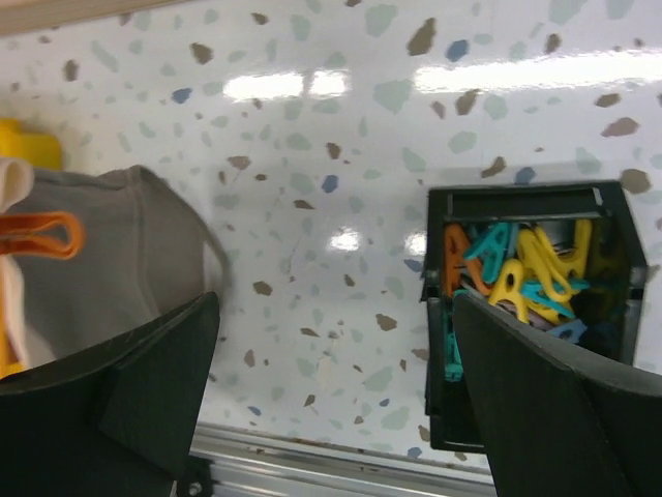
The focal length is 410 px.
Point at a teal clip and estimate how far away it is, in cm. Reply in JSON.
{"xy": [492, 243], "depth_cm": 28.8}
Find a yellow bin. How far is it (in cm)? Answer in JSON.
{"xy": [39, 149], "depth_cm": 35.7}
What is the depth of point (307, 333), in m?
0.378
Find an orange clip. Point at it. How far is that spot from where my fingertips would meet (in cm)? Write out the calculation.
Where the fingertips would meet: pixel (335, 303), depth ≈ 14.9 cm
Orange clip: pixel (19, 228), depth ≈ 15.2 cm
Ahead = object depth − fingertip depth = 15.2 − 14.9 = 0.3 cm
Right of the fingertips ≈ -12.0 cm
Down from the fingertips ≈ -2.8 cm
Straight-line distance = √(ahead² + right² + down²) = √(0.3² + (-12.0)² + (-2.8)²) = 12.3 cm
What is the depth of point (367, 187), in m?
0.323
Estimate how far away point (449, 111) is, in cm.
29.1
